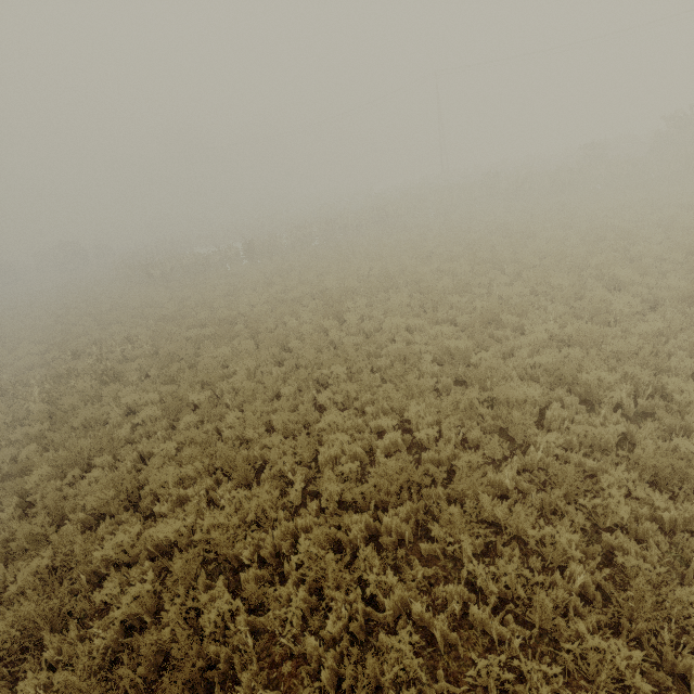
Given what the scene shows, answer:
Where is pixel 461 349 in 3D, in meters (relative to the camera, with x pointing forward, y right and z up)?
(8.45, 2.79, -0.07)

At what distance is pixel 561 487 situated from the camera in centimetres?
502

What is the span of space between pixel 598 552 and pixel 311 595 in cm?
364

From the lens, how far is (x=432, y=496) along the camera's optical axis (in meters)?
5.50

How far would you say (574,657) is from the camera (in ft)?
11.9

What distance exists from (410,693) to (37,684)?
4.40 metres

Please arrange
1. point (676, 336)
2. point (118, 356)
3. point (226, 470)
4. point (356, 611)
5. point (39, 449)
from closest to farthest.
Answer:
point (356, 611), point (226, 470), point (676, 336), point (39, 449), point (118, 356)

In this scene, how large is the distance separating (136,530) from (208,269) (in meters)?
22.0

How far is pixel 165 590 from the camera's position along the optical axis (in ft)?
15.6

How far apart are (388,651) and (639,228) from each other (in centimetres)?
1734

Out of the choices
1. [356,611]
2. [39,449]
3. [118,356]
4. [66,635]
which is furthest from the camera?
[118,356]

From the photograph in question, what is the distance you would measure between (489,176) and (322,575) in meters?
32.2

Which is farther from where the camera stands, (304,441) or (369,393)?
(369,393)

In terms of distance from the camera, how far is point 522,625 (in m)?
3.95

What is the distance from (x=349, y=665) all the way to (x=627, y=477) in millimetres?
4294

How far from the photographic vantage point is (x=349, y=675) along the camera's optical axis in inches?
150

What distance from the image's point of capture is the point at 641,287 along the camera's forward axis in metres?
9.34

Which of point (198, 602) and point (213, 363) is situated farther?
point (213, 363)

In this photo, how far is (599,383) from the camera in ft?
21.4

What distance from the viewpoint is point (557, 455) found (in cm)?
582

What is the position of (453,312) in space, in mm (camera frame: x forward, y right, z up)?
(10625, 3271, 1046)

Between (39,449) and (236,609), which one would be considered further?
(39,449)

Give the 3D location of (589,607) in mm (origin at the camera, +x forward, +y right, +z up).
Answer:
(3857, 2694, -2899)
